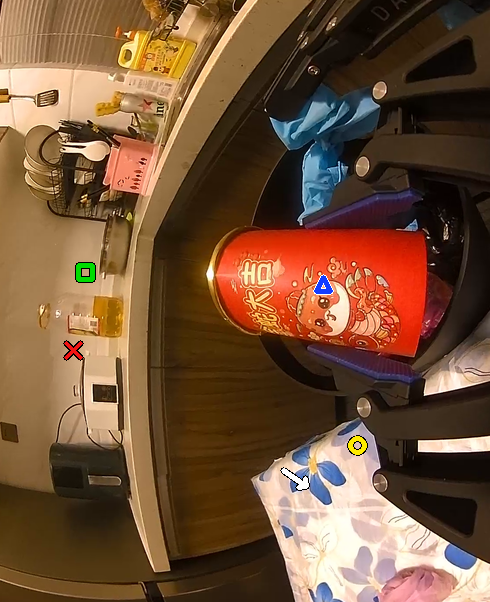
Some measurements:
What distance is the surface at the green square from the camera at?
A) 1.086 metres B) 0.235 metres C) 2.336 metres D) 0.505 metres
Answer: A
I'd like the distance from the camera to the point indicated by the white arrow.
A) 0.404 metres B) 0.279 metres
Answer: B
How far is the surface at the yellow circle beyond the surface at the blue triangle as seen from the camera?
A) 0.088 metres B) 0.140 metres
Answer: B
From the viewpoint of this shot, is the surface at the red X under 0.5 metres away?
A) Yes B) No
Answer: B
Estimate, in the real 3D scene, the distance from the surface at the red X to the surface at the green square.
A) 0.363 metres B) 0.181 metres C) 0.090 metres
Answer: A
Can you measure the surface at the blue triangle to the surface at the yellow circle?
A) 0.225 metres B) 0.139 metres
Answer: A
